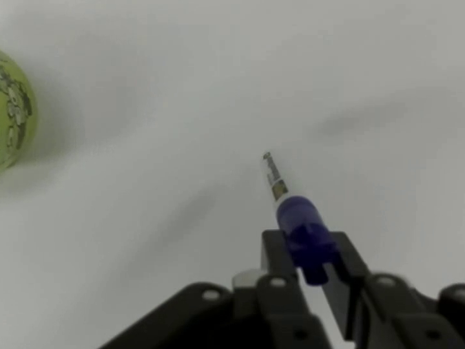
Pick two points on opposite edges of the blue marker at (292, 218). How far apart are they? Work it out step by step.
Actual size ≈ 1.5 cm
Edges: (278, 224), (315, 209)
Apparent size = √((315 - 278)² + (224 - 209)²) = 40 px
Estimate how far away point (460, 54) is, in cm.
32.0
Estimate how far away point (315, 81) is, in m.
0.32
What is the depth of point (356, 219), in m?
0.35
